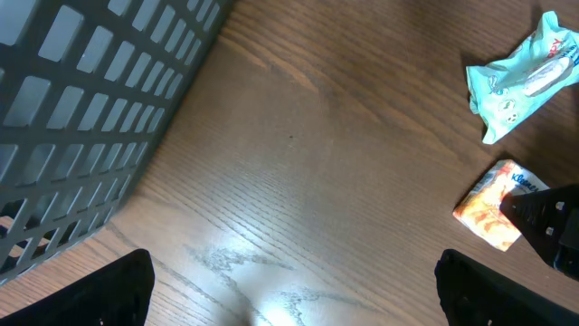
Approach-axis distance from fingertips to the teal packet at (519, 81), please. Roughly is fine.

The fingertips would draw even with the teal packet at (519, 81) after a forward move of 20 centimetres.

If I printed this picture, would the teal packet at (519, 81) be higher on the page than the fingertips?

Yes.

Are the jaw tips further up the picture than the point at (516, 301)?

Yes.

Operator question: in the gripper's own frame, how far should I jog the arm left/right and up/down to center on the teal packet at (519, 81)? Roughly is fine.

To line the gripper up with the teal packet at (519, 81) in its own frame, it should move 21 centimetres to the right and 2 centimetres up.

